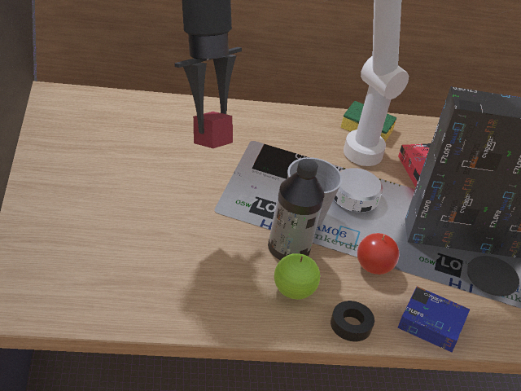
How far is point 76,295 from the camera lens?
1.293m

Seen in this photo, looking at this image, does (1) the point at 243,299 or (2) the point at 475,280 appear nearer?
(1) the point at 243,299

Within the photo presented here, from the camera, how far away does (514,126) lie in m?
1.316

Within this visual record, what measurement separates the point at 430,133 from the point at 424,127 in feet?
0.063

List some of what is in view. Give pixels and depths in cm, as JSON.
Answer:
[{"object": "block", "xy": [214, 129], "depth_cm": 130.3}, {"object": "bottle", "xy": [296, 212], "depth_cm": 133.5}]

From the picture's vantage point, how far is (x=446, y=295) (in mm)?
1403

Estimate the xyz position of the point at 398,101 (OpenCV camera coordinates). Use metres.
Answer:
(0.307, -0.209, 1.966)

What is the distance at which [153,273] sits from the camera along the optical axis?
134.8cm

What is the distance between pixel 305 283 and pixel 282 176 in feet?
0.995

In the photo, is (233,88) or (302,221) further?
(233,88)

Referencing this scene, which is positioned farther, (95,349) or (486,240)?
(486,240)

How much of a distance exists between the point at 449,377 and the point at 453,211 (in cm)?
82.4

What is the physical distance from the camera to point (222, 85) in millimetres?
1321

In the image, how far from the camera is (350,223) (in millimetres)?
1496

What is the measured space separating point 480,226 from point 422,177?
12.6cm

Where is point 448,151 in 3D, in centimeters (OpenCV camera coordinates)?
(28.7, -6.8, 135.2)

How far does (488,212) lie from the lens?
1.428m

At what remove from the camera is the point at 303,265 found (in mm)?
1316
